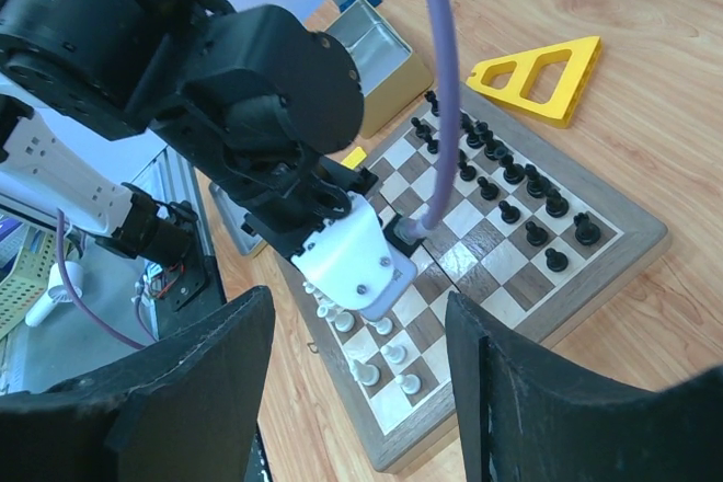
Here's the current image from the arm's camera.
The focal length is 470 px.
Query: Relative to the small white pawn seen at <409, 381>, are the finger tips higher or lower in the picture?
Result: The finger tips are higher in the picture.
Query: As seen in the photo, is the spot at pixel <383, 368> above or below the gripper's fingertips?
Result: The spot at pixel <383, 368> appears below the gripper's fingertips in the photo.
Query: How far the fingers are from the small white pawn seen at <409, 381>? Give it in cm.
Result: Around 25.4 cm, I'd say.
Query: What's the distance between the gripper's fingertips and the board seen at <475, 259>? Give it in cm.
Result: Looks like 27.0 cm.
